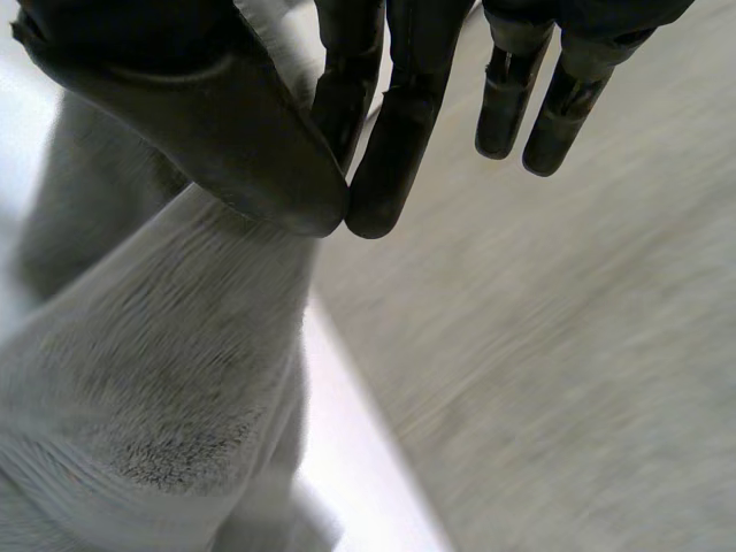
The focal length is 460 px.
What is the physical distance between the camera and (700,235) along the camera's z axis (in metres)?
0.556

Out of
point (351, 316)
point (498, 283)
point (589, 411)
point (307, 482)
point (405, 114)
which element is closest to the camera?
point (405, 114)

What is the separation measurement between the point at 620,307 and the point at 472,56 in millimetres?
562

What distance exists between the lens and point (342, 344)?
810 mm

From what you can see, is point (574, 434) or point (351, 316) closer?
point (574, 434)

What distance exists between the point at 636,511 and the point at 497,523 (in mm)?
161

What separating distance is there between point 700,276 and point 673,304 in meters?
0.045

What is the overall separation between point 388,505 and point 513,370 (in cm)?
24.4

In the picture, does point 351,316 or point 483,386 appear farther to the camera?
point 351,316

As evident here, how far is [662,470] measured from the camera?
1.636 ft

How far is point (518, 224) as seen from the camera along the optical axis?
0.700m

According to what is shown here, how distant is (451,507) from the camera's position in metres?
0.610

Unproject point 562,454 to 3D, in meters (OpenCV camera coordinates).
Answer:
(0.247, 0.227, 0.558)

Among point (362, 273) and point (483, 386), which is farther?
point (362, 273)

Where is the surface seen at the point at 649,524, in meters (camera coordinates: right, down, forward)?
(0.311, 0.276, 0.490)

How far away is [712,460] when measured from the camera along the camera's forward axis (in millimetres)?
479

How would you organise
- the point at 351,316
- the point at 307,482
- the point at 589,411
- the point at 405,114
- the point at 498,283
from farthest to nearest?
the point at 351,316, the point at 498,283, the point at 589,411, the point at 307,482, the point at 405,114

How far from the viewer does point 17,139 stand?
22.33 inches

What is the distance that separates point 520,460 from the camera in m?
0.583

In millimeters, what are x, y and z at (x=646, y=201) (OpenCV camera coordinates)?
(382, -95, 606)

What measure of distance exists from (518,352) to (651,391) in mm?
163

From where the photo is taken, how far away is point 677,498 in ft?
1.587

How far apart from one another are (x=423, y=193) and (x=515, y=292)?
0.861 ft
